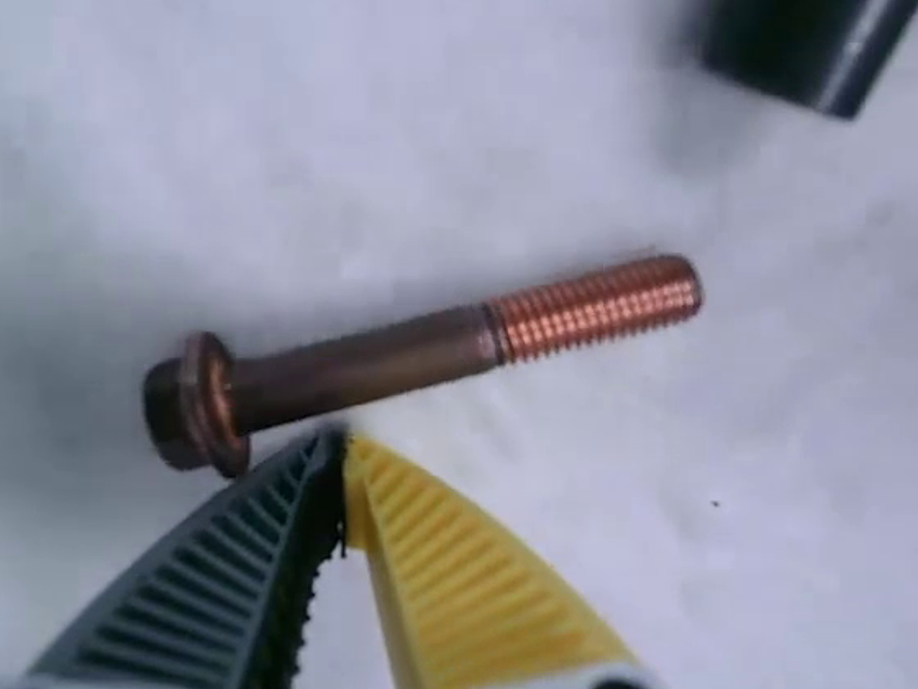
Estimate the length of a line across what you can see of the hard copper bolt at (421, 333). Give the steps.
Actual size ≈ 7.3 cm
Endpoints: (148, 429), (635, 259)
Size in the image = sqrt((635 - 148)^2 + (429 - 259)^2) = 516 px
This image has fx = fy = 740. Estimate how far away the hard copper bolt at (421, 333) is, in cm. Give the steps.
Distance from the camera = focal length * actual size / size in the image = 740 * 7.3 / 516 = 10.5 cm
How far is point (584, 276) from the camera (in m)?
0.104
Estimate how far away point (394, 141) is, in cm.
9.4
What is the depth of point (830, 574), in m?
0.137
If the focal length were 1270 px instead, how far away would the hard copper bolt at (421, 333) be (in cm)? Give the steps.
Distance from the camera = focal length * actual size / size in the image = 1270 * 7.3 / 516 = 18.0 cm
